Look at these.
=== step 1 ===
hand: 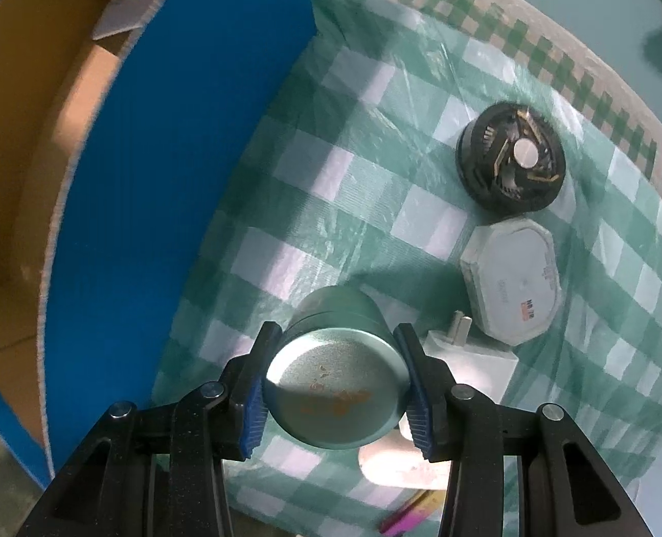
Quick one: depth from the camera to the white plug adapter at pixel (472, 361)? about 0.140 m
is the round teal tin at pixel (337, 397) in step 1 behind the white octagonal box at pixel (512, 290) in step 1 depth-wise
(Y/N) N
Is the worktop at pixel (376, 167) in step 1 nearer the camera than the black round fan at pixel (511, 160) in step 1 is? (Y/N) N
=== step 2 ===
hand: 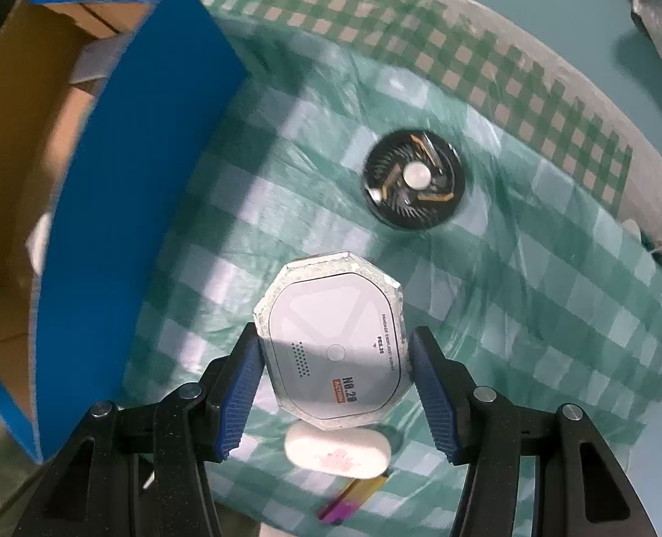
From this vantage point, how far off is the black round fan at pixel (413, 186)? about 0.160 m
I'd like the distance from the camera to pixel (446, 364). about 0.091 m
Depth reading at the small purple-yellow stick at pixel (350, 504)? about 0.207 m
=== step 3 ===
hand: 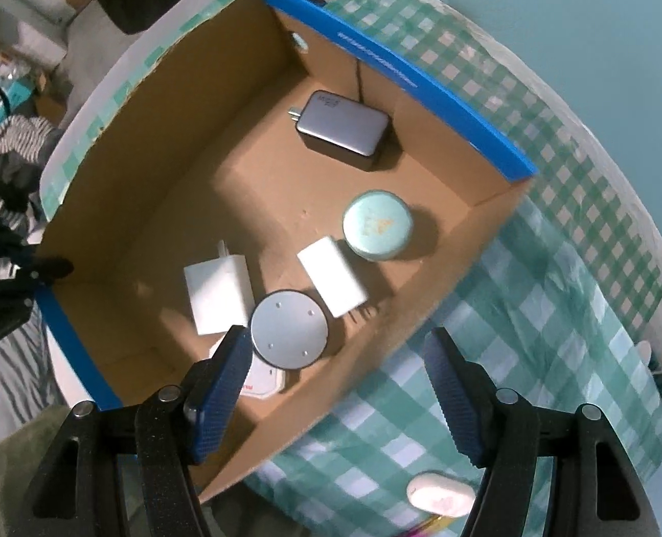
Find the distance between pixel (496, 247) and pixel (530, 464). about 0.222 m
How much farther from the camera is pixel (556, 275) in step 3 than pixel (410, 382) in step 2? 0.123 m
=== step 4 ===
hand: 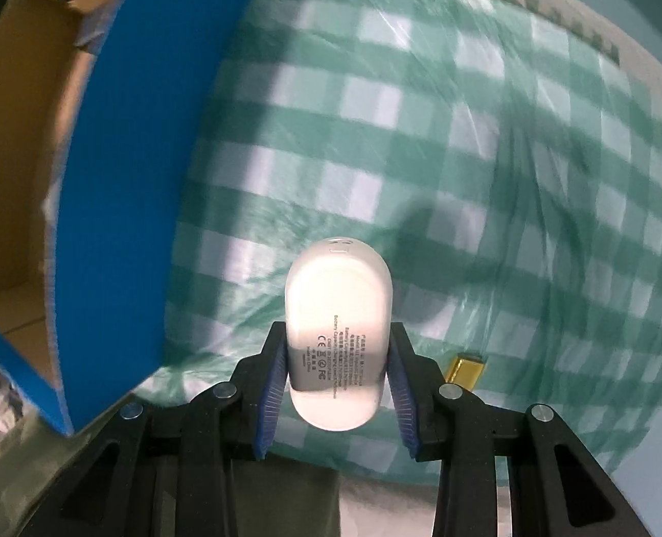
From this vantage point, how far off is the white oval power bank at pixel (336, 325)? about 0.099 m
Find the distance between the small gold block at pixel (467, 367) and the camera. about 0.170 m
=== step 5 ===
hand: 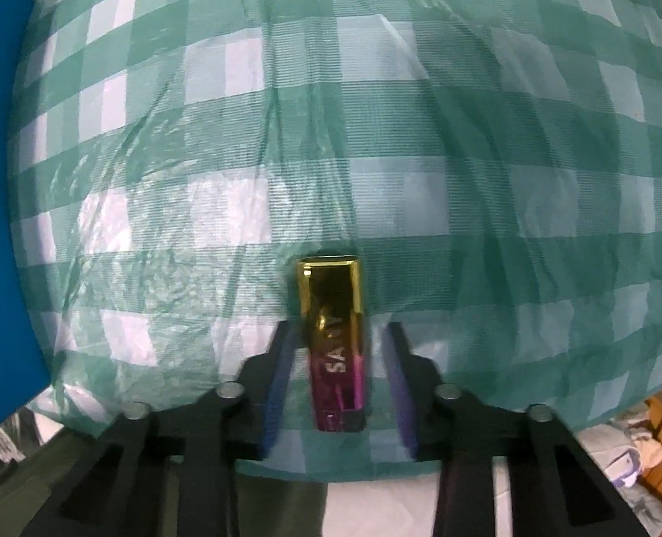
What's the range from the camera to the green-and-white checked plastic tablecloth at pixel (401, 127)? about 0.101 m
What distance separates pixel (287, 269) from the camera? about 0.117 m
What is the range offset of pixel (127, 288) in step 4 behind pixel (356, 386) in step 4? about 0.032 m
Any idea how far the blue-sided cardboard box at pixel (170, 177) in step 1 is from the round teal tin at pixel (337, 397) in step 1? about 0.099 m
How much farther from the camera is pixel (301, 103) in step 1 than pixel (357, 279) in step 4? 0.064 m
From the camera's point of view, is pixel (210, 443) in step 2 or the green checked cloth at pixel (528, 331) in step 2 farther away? the green checked cloth at pixel (528, 331) in step 2
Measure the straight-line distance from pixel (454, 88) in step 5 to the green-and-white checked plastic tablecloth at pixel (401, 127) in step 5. about 0.027 m
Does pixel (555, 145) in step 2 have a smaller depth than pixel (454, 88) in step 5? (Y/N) N
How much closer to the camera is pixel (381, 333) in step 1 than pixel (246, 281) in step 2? 0.112 m
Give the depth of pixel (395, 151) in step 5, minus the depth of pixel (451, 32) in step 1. -0.037 m
